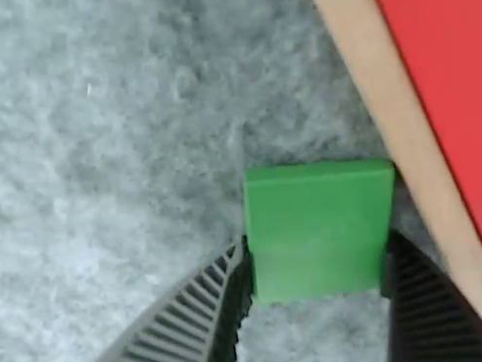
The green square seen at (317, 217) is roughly 3.3 centimetres across.
